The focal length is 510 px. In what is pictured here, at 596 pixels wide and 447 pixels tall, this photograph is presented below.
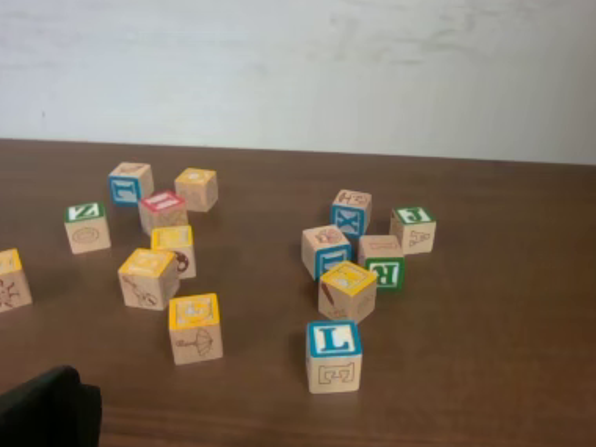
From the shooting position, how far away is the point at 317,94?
0.61 m

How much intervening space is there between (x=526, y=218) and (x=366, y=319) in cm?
23.6

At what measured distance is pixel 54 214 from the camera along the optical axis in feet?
1.67

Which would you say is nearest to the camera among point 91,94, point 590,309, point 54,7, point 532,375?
point 532,375

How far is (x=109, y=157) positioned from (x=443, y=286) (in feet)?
1.39

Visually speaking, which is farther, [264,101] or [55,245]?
[264,101]

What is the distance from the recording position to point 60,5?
0.58 m

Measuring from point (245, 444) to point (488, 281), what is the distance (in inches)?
9.26

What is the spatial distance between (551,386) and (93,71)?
22.70 inches

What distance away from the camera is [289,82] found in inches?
23.76

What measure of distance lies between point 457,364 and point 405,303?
6.8 cm

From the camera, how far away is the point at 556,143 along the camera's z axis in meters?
0.61

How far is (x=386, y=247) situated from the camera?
0.40 metres

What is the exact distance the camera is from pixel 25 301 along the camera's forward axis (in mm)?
393

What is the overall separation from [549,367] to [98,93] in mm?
566

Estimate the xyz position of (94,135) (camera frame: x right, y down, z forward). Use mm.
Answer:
(-255, -111, 658)

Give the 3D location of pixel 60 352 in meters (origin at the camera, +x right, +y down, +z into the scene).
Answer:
(-0.157, 0.085, 0.351)

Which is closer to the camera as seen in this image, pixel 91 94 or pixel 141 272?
pixel 141 272

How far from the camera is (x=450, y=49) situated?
1.859 ft

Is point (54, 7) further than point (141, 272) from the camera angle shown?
Yes

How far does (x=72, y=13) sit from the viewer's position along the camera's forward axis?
582 millimetres

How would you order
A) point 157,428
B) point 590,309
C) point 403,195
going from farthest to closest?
point 403,195 → point 590,309 → point 157,428

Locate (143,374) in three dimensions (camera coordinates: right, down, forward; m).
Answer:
(-0.097, 0.096, 0.333)
